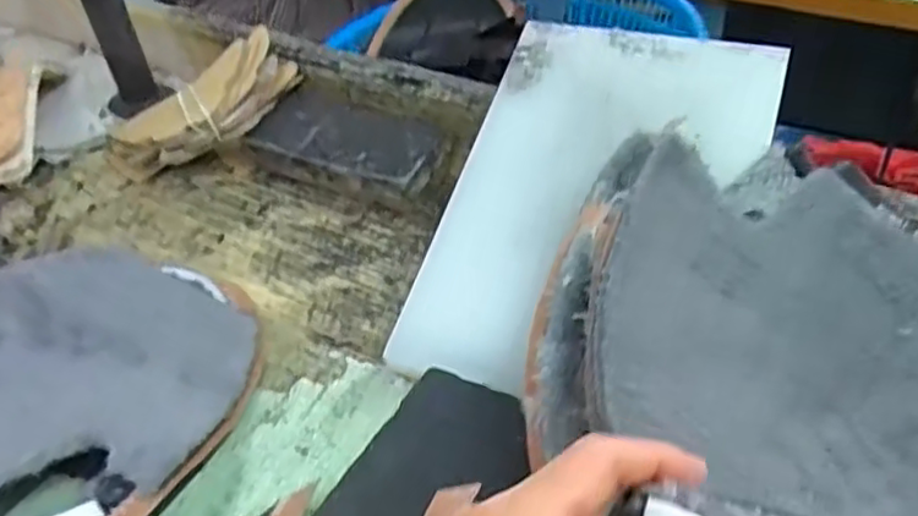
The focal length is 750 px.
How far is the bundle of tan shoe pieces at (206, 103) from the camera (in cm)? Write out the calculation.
Edges: (120, 172), (281, 58)
True span ≈ 16.4 cm
Apparent span = √((281 - 120)² + (172 - 58)²) = 197 px
Distance = focal length × true span / apparent span = 750 × 16.4 / 197 = 62.4 cm
